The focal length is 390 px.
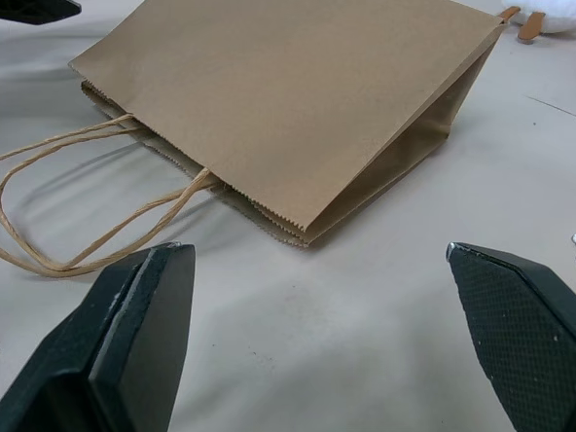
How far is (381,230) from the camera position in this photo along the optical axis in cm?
17.1

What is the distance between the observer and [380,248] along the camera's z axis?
163 mm

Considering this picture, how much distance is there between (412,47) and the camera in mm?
172

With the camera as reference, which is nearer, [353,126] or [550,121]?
[353,126]

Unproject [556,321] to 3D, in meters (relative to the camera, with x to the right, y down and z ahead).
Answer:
(0.044, 0.017, 0.064)

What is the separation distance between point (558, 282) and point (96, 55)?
0.786 feet

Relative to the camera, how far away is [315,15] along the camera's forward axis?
19.4 cm

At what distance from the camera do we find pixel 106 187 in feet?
0.61

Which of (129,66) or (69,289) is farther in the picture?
(129,66)

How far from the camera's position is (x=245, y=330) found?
13.6 cm

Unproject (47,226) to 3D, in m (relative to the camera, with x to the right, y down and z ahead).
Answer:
(-0.106, 0.005, 0.165)

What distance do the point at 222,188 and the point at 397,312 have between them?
0.326ft

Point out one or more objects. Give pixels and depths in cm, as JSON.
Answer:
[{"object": "bag", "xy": [293, 89], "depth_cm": 17.5}]

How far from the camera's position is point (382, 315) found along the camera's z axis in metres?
0.14

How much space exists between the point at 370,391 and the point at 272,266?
59mm

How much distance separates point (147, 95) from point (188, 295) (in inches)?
5.62

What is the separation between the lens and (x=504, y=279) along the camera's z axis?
0.256ft

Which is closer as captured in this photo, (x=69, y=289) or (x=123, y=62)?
(x=69, y=289)
